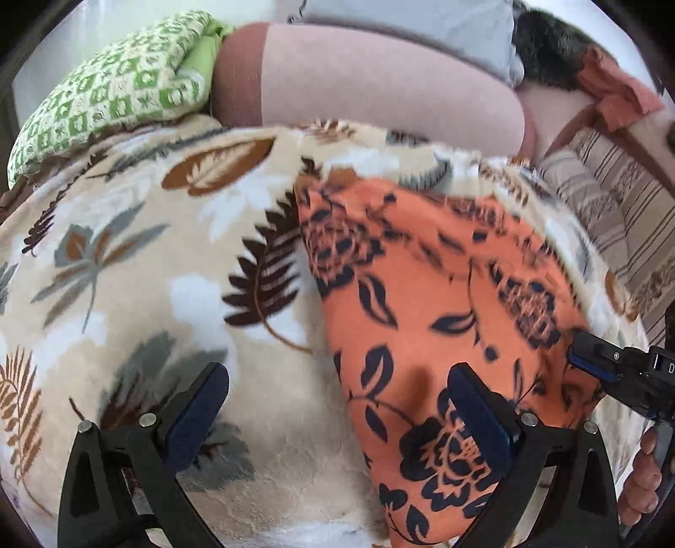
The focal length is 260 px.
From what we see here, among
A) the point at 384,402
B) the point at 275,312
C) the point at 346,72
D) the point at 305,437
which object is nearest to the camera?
the point at 384,402

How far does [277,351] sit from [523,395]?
16.8 cm

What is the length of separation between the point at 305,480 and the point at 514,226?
29.6 centimetres

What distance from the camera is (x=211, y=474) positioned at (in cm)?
11.4

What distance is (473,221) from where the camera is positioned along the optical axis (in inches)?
8.57

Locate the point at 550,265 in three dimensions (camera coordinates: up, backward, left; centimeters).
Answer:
(2.5, -19.7, -22.0)

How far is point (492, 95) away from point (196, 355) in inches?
28.67

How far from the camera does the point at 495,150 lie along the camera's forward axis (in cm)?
47.6

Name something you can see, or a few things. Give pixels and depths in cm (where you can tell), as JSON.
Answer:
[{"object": "green-and-white patterned pillow", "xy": [110, 97]}, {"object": "cream leaf-patterned blanket", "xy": [139, 261], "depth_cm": 18.3}, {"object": "pink bolster", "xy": [380, 89], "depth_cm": 36.5}, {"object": "striped cushion", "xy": [612, 211]}]

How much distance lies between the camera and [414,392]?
12.0 centimetres

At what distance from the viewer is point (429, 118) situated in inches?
16.18

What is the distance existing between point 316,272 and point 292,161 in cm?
19.6

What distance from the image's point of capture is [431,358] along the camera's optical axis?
0.130 metres

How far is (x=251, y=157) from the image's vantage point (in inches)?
11.47

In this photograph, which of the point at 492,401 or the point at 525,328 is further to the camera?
the point at 525,328

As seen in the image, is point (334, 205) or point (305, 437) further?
point (334, 205)

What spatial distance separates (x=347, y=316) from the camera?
5.79 inches

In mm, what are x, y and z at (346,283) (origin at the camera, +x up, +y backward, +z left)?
(4, -157, -6)
